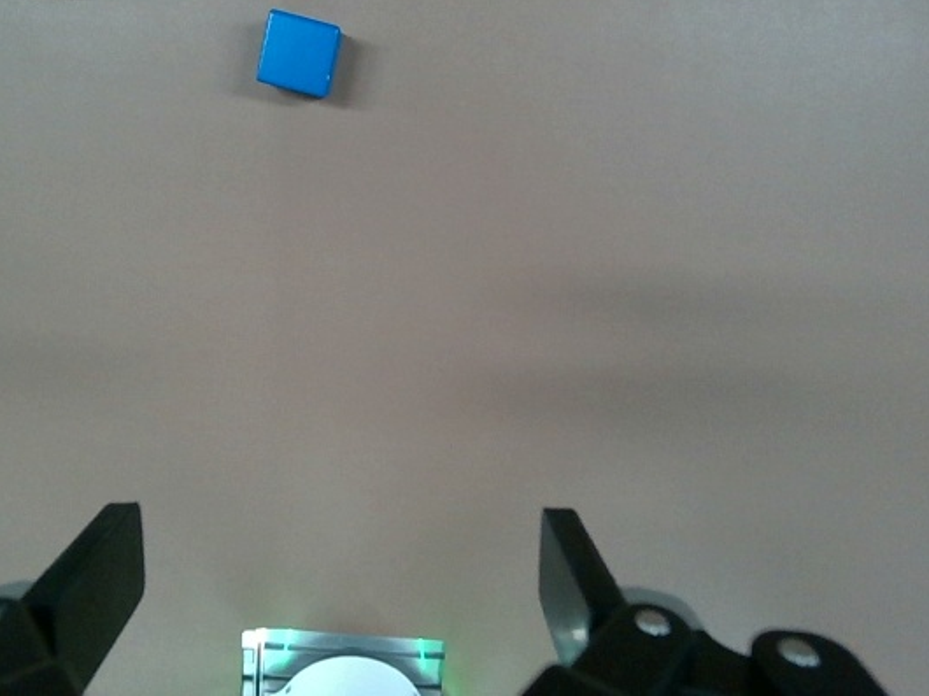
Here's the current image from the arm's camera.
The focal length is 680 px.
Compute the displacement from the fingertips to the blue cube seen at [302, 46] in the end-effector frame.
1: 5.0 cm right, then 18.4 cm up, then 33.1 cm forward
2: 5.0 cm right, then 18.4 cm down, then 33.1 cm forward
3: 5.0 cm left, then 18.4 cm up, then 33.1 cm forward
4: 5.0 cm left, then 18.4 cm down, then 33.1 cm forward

3

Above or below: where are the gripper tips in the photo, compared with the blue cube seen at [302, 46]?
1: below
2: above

1

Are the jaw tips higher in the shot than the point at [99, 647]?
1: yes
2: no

1

